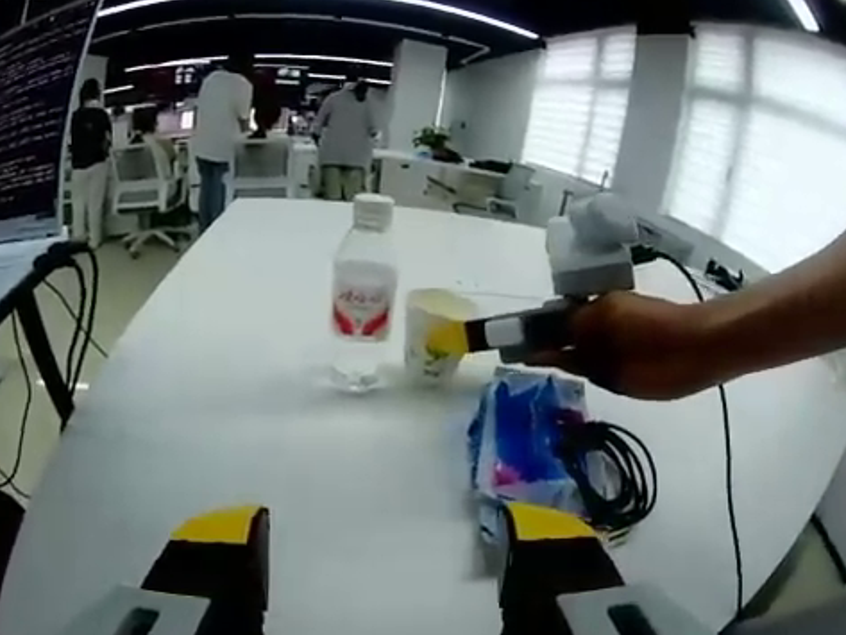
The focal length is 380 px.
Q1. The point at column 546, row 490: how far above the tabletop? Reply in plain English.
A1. Its height is 39 mm.

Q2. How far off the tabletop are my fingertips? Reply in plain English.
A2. I'd estimate 127 mm.

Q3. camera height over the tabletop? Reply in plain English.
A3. It's 235 mm up.

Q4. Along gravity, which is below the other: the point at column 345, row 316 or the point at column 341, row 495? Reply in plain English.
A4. The point at column 341, row 495 is lower.

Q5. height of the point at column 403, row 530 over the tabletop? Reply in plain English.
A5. Its height is 0 mm.

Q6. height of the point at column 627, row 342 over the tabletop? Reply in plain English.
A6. It's 141 mm up.

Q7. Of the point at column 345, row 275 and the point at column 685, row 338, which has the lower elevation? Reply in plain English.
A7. It's the point at column 345, row 275.

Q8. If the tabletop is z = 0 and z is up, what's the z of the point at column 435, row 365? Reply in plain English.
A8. Its height is 31 mm.

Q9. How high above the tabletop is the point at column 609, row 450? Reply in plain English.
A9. Its height is 16 mm.

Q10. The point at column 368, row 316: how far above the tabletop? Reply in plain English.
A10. Its height is 86 mm.

